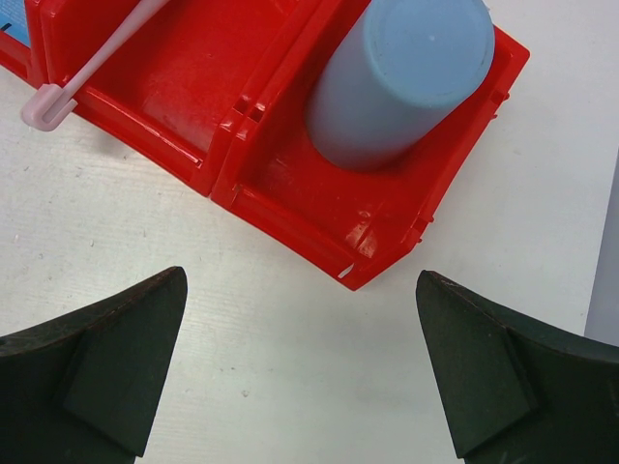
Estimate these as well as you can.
Along the viewing direction, how far away is the point at (x=259, y=160)? -> 26.7 centimeters
With the point at (x=352, y=59) as zero, what's the depth of the point at (x=278, y=125)? -> 7.2 centimeters
What depth would a depth sensor at the camera report for the point at (x=587, y=160)? -> 31.1 centimeters
Depth of the point at (x=318, y=261) from the viewer? -> 26.0 centimeters
Checking: how far is the point at (x=153, y=260) from the point at (x=587, y=160)? -> 35.7 centimeters
